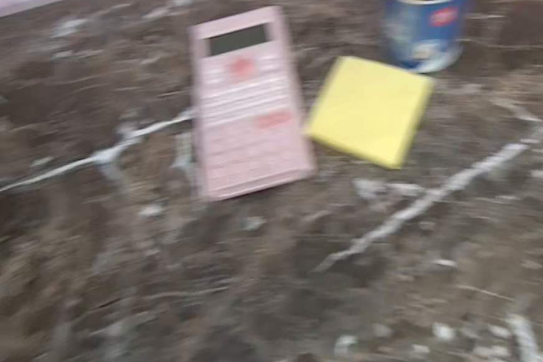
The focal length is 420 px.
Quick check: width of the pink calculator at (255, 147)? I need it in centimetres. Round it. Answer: I'd say 8cm.
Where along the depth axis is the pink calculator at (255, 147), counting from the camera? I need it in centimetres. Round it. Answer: I'd say 31cm.
